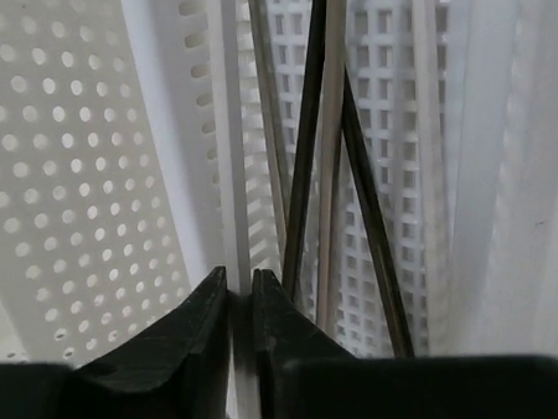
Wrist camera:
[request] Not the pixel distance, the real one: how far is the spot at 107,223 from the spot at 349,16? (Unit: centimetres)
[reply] It's about 10.8cm.
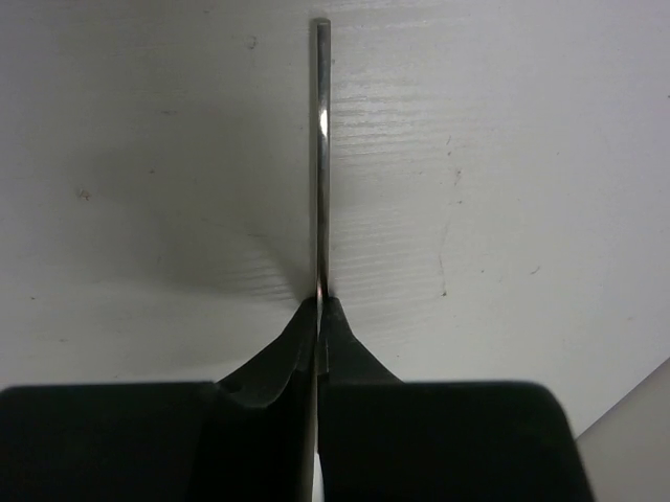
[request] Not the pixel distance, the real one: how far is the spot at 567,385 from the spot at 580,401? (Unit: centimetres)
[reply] It's about 4.2cm.
